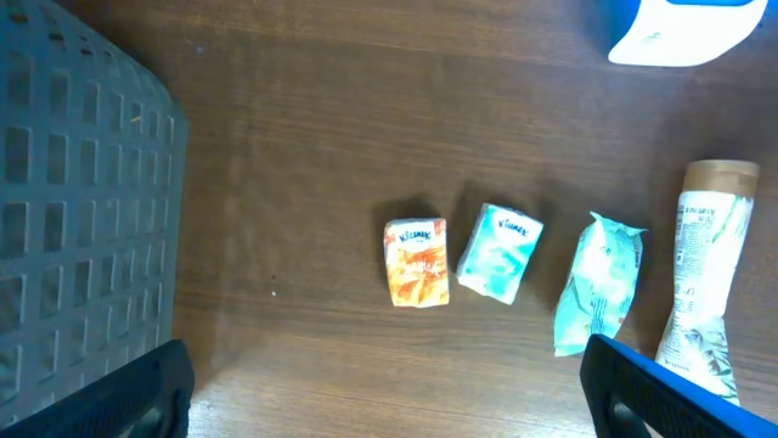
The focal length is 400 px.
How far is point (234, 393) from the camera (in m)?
0.39
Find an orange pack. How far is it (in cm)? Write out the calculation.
Pixel: (417, 263)
Edge pixels: (413, 219), (418, 307)
Size in pixels = sqrt((418 - 413)^2 + (307 - 219)^2) = 88 px
True size: about 7.8 cm
Distance = focal length * true size / size in pixels = 400 * 7.8 / 88 = 35.5 cm
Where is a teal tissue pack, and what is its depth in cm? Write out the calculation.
Pixel: (503, 253)
Edge pixels: (481, 294), (515, 211)
Size in pixels = sqrt((515 - 481)^2 + (294 - 211)^2) = 90 px
True size: about 7.8 cm
Distance = focal length * true size / size in pixels = 400 * 7.8 / 90 = 34.7 cm
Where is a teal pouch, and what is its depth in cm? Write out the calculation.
Pixel: (598, 282)
Edge pixels: (578, 353), (621, 222)
Size in pixels = sqrt((621 - 578)^2 + (353 - 222)^2) = 138 px
True size: about 11.6 cm
Distance = focal length * true size / size in pixels = 400 * 11.6 / 138 = 33.6 cm
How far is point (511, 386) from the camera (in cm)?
37.5
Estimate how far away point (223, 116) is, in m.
0.37
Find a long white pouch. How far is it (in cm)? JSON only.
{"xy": [704, 274], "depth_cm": 31.7}
